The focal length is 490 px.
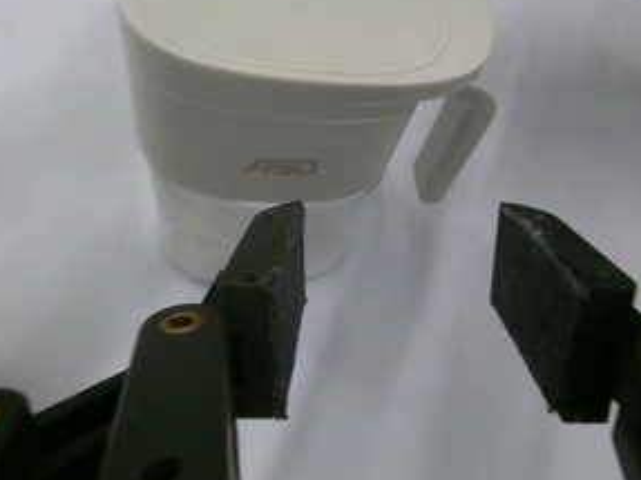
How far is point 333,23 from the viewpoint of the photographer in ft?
0.354

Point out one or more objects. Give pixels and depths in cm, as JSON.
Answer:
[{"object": "cup", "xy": [304, 110], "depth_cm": 10.8}]

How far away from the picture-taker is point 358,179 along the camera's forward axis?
14.1 cm

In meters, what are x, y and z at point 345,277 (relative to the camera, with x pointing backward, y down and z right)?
(-0.204, 0.016, 0.011)

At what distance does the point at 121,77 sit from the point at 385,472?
204mm

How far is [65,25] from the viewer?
23.6 centimetres

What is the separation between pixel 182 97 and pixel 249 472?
0.124m

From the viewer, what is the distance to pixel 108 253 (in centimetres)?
19.0

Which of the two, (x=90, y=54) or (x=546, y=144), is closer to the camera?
(x=90, y=54)

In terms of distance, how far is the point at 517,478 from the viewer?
181mm

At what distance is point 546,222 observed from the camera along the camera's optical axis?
9.4 cm

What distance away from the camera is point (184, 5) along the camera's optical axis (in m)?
0.102

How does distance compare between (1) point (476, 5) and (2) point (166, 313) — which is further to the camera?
(1) point (476, 5)

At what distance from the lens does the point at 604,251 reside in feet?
0.779

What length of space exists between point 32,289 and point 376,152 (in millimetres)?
134

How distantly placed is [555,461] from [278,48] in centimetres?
18.4

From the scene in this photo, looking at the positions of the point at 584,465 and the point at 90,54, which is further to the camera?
the point at 90,54

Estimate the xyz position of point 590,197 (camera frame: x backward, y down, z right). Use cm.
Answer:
(-25.1, -2.3, 14.6)
